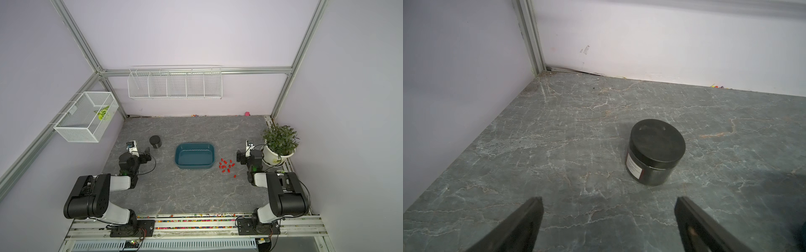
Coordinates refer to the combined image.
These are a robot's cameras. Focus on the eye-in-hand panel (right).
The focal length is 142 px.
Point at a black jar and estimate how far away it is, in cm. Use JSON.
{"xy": [656, 150], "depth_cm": 16.9}
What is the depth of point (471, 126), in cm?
25.5
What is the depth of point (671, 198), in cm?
19.0
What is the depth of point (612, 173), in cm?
21.2
